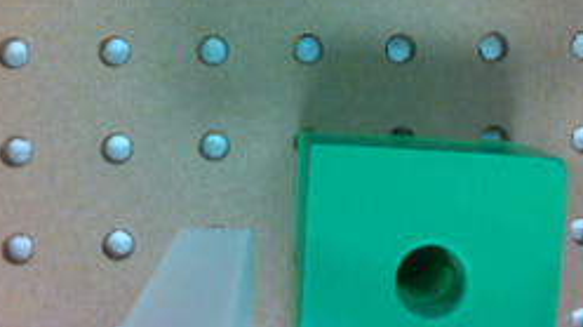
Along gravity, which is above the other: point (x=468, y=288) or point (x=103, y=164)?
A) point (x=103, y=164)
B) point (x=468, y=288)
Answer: B
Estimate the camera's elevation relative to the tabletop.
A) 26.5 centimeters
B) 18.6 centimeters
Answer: B
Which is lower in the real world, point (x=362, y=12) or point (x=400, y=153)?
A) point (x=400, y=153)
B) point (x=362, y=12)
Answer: B
